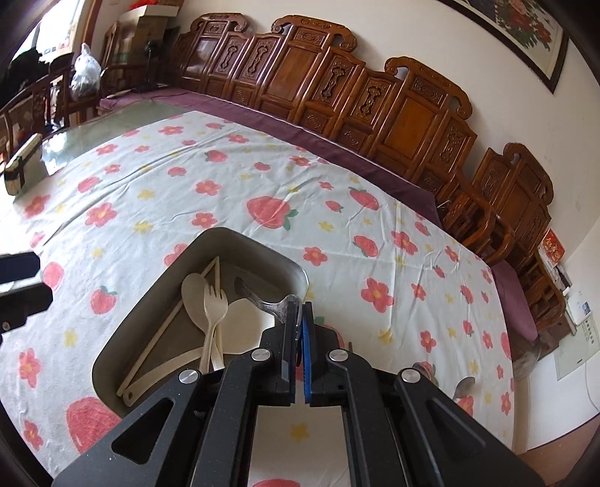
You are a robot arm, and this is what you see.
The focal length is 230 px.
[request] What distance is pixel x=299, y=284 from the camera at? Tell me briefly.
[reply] The camera is separated from pixel x=299, y=284 by 23.5 centimetres.
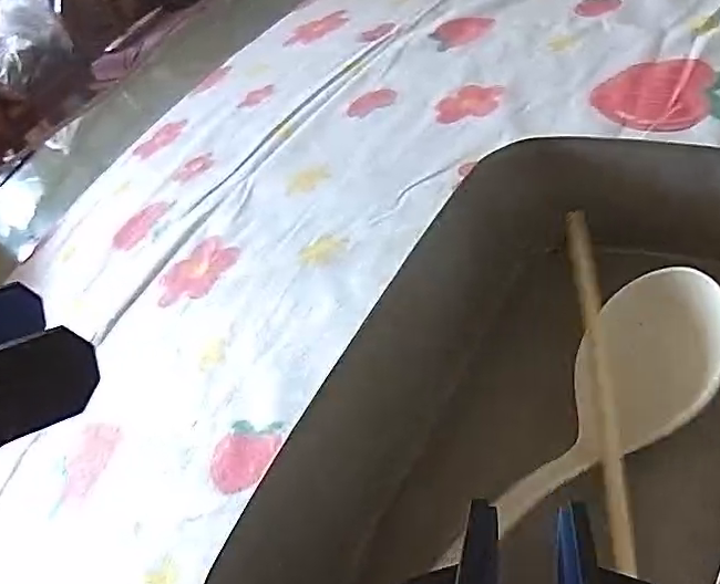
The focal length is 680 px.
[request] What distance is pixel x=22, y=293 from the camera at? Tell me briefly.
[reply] The camera is separated from pixel x=22, y=293 by 16.1 centimetres.
